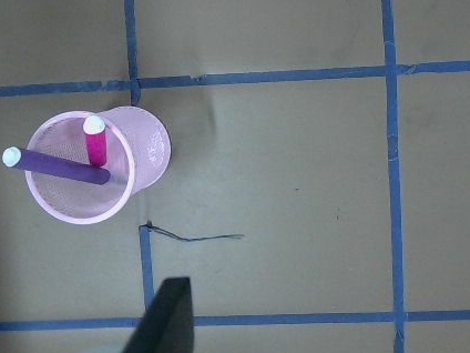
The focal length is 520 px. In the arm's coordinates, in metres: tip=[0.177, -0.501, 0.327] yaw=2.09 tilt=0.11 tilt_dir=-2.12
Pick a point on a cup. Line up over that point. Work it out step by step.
Cup: pixel (154, 151)
Spot straight below the gripper: (340, 155)
Error right in the picture ≈ -0.166 m
Error up in the picture ≈ 0.012 m
Picture right, in the arm's axes = (cos(yaw), sin(yaw)) = (cos(2.09), sin(2.09)) = (-0.496, 0.868)
Picture up, in the arm's axes = (-sin(yaw), cos(yaw)) = (-0.868, -0.496)
Move = error right * picture right + error up * picture up = -0.166 * (-0.496, 0.868) + 0.012 * (-0.868, -0.496) = (0.072, -0.150) m
Target = tip + move = (0.177, -0.501) + (0.072, -0.150) = (0.249, -0.651) m
Length of the move = sqrt(0.072^2 + (-0.150)^2) = 0.166 m
Already lined up (within 0.02 m)? 0.166 >= 0.02, so no
